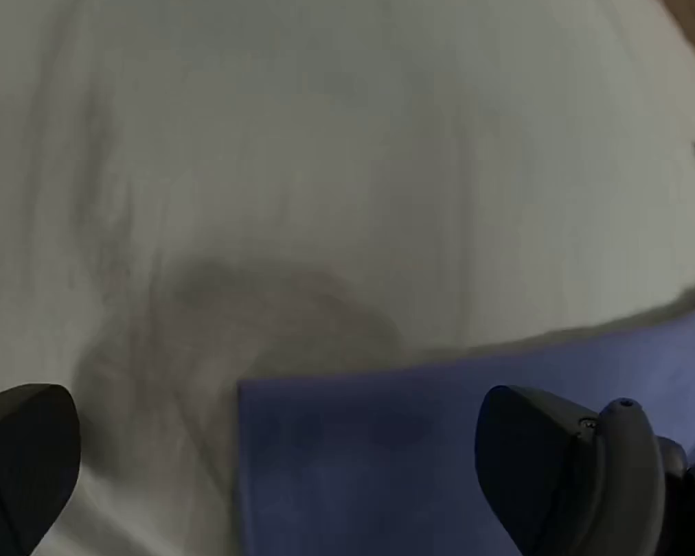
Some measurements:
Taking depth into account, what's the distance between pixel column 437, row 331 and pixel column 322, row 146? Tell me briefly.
Between pixel column 437, row 331 and pixel column 322, row 146, the distance is 73 mm.
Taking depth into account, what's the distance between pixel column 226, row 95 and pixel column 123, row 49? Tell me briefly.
The distance separating pixel column 226, row 95 and pixel column 123, row 49 is roughly 46 mm.
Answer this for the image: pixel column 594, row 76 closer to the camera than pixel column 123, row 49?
no
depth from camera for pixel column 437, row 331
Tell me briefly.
Measured from the camera, pixel column 437, row 331 is 128 mm away.
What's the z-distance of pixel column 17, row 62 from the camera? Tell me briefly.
Along the camera's viewing axis, pixel column 17, row 62 is 93 mm out.
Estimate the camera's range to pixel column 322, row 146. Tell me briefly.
The depth of pixel column 322, row 146 is 128 mm.
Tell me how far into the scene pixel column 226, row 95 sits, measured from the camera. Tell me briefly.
From where the picture was taken, pixel column 226, row 95 is about 119 mm away.
